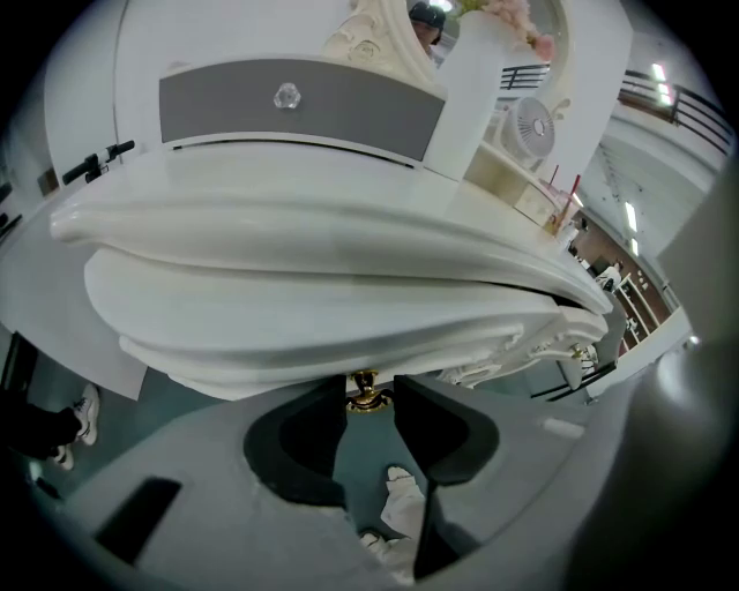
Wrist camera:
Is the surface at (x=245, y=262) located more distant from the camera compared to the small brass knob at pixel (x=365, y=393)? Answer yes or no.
No.
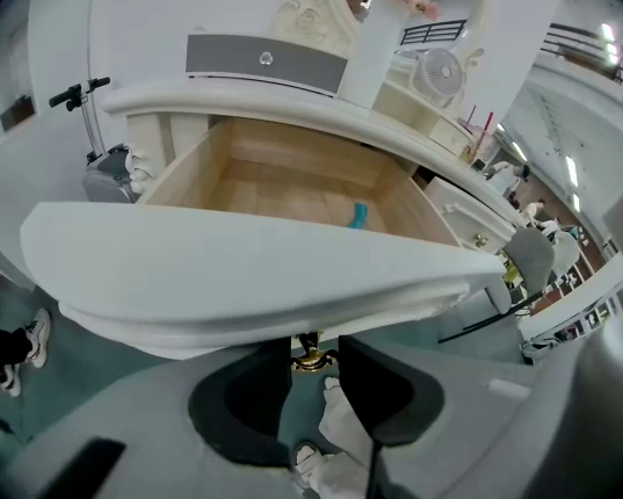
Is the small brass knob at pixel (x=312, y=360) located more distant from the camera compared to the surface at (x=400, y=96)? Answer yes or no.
No.
